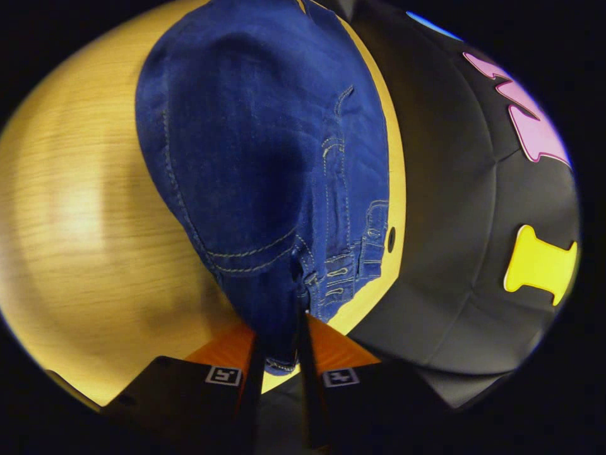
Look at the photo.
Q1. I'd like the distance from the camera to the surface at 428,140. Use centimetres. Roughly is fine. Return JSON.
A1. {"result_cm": 37}

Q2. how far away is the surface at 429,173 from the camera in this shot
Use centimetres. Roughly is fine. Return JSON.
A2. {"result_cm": 39}

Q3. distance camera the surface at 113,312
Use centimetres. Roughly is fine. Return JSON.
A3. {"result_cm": 6}

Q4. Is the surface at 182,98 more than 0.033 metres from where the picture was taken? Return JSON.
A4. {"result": true}

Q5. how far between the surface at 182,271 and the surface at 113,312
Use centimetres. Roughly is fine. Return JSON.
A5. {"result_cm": 5}

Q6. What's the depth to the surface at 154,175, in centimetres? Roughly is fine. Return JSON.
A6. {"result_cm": 8}

